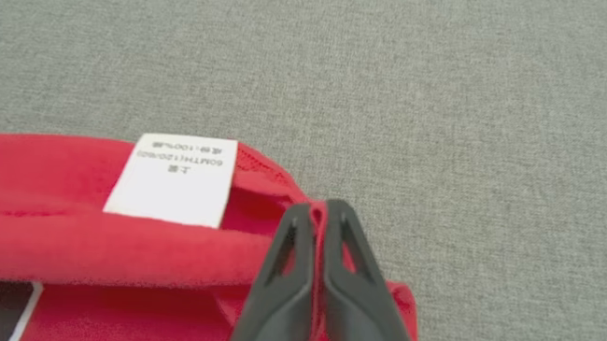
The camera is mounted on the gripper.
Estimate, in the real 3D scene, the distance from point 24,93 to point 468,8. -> around 24.6 centimetres
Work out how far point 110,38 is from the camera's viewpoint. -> around 24.5 centimetres
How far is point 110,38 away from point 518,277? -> around 22.7 centimetres
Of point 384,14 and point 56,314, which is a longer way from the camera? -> point 384,14
